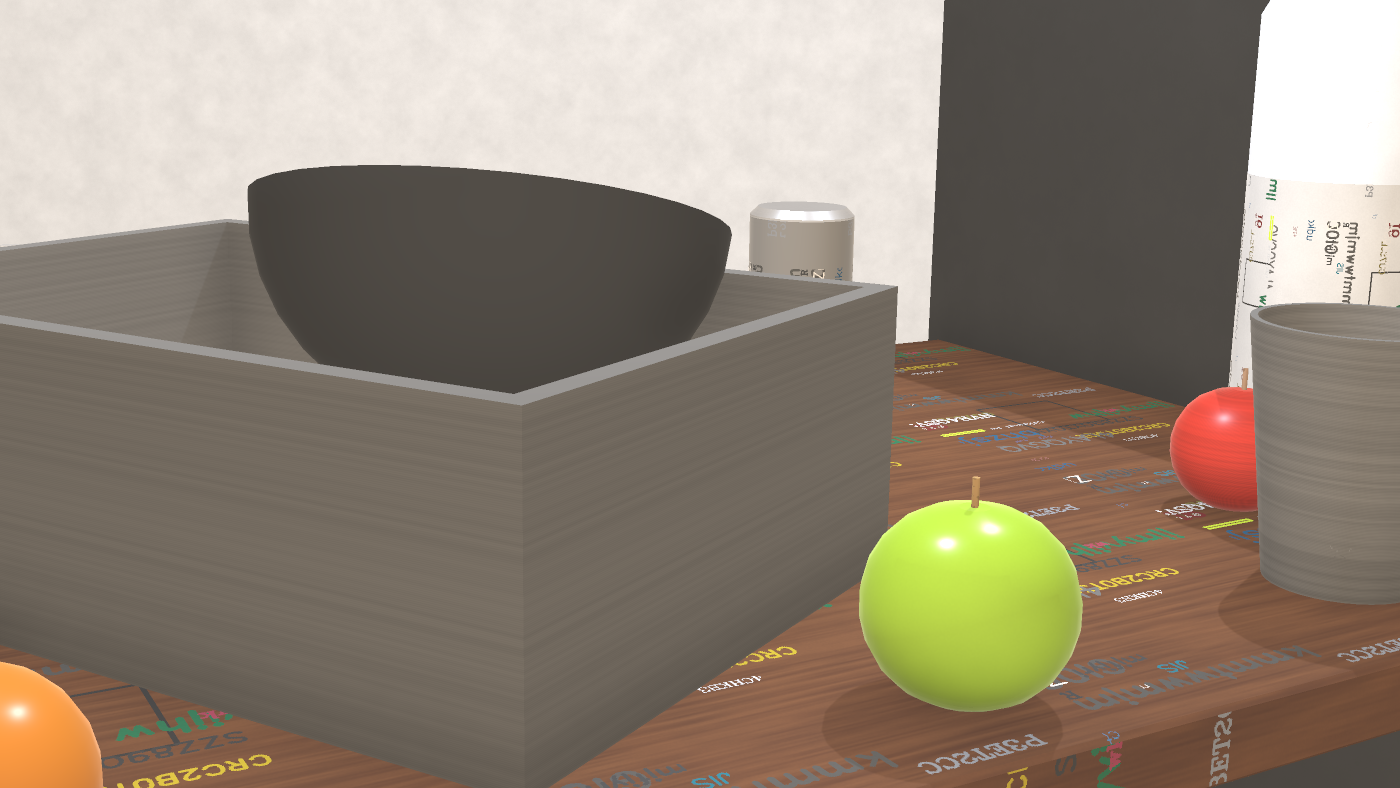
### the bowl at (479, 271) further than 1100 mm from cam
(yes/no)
No

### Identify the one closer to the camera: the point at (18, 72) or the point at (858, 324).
The point at (858, 324)

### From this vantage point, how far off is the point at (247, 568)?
Approximately 526 mm

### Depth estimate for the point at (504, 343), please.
Approximately 581 mm

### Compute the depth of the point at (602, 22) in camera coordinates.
Approximately 3190 mm

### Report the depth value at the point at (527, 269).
Approximately 568 mm

